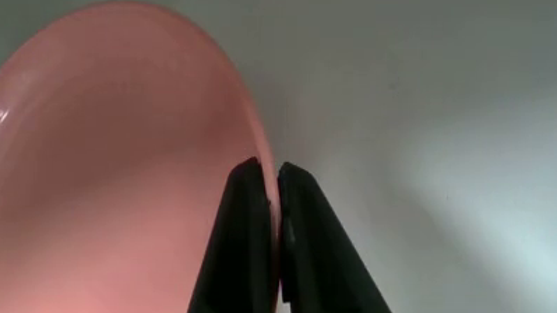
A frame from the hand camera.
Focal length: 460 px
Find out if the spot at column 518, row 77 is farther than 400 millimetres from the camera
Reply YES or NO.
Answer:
NO
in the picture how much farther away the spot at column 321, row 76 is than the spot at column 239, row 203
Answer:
About 101 millimetres
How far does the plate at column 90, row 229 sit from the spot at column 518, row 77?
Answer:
About 163 millimetres
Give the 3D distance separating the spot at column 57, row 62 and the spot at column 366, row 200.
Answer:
About 122 millimetres
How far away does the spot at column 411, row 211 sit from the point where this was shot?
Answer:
About 163 millimetres
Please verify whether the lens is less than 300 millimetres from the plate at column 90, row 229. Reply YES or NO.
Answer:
YES
